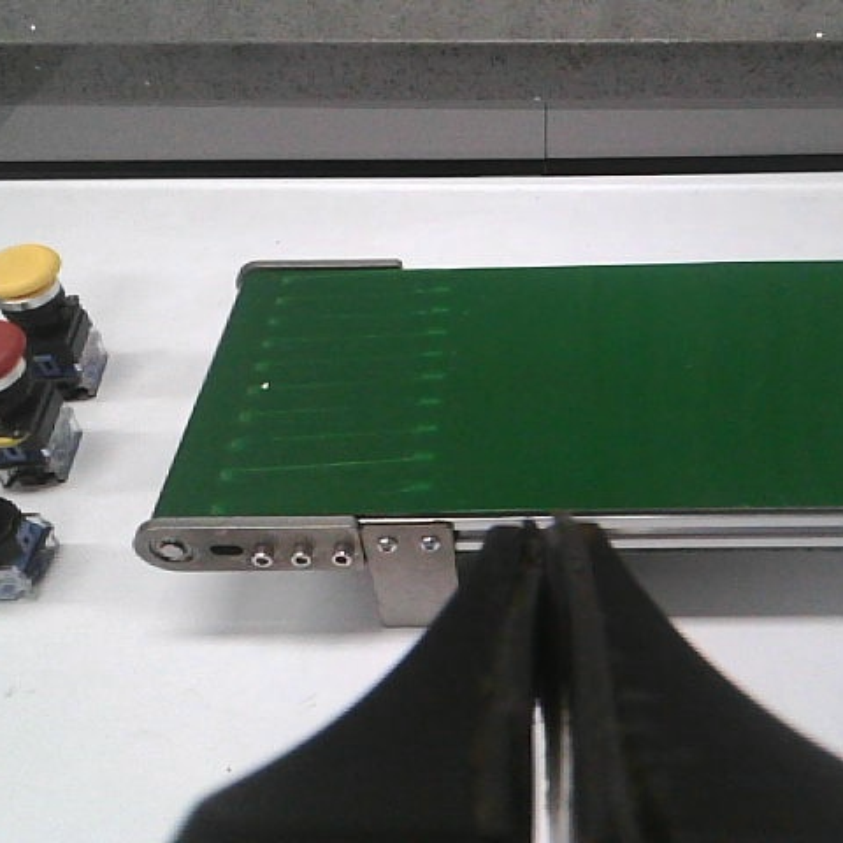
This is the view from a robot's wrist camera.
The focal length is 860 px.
[request] Sweeping a vertical line from the image's left edge toward its right, would it reach the belt seen at 682,380 before the yellow button seen at 25,301?
[reply] no
[request] Trimming a strip off just one side edge, which side, right or left, would you crop to cut out the yellow button seen at 25,301 but keep the belt seen at 682,380?
[reply] left
[request] Suppose the red button seen at 11,396 and a cup placed at the exact middle of the image trade positions. Which way does the red button seen at 11,396 travel, left or right?
[reply] right
[request] Which side border of the image, left or right, has less space between it and the red button seen at 11,396?
[reply] left
